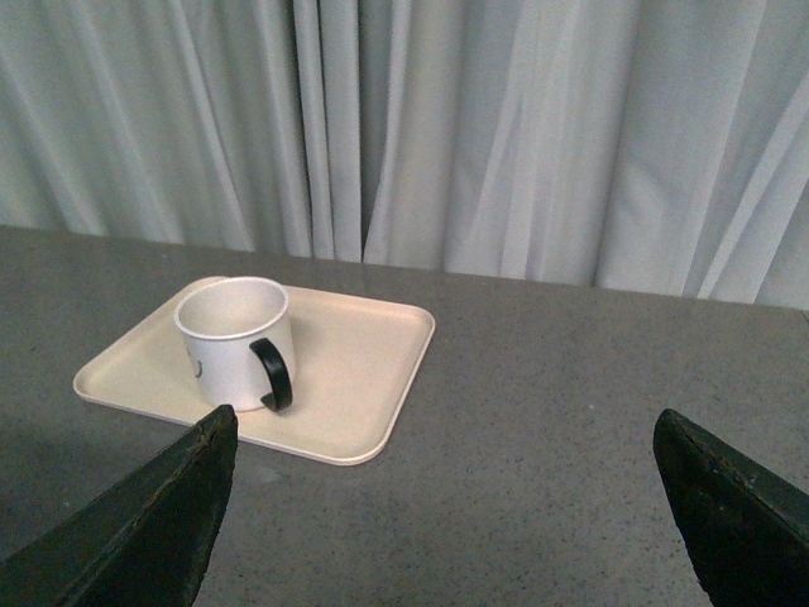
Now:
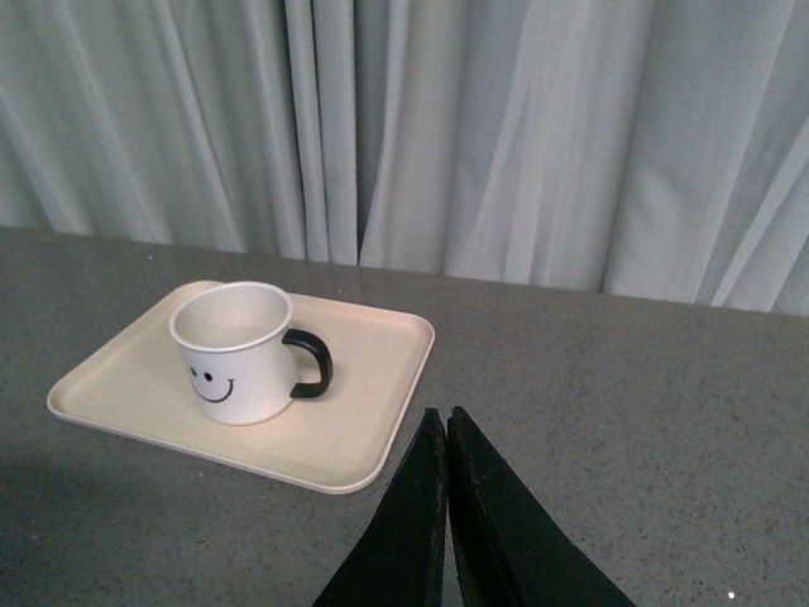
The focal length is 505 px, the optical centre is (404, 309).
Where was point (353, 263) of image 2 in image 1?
[357, 260]
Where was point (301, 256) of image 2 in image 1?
[308, 254]
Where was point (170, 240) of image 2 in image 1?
[182, 240]
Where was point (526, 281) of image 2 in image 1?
[522, 276]
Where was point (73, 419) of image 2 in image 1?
[98, 400]
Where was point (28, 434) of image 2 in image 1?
[56, 415]
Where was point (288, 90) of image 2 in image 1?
[297, 96]
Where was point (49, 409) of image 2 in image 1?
[76, 391]
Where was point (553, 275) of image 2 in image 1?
[547, 270]
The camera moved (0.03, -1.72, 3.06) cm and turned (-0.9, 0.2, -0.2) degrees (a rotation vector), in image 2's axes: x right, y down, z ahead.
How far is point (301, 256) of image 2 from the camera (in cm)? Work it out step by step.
In image 1: (308, 254)
Lens distortion: small
With the camera's turn undone = (308, 254) rotated by (0.9, -0.2, 0.2) degrees = (306, 246)
Shift in y = 246 - 256 = -10 px
Pixels from centre = 246 - 309 = -63 px
Depth = (focal length * move down - pixels from centre * move ahead) / shift = (505 * (-1.72) - (-63) * 3.06) / (-10) = (-868.6 - (-192.78)) / (-10) = -675.82 / (-10) = 67.6 cm
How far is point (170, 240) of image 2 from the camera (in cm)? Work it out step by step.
In image 1: (182, 240)
Lens distortion: small
With the camera's turn undone = (182, 240) rotated by (0.9, -0.2, 0.2) degrees = (180, 231)
Shift in x = 180 - 170 = 10 px
Pixels from centre = 180 - 404 = -224 px
Depth = (focal length * move right - pixels from centre * move ahead) / shift = (505 * 0.03 - (-224) * 3.06) / 10 = (15.15 - (-685.44)) / 10 = 700.59 / 10 = 70.1 cm
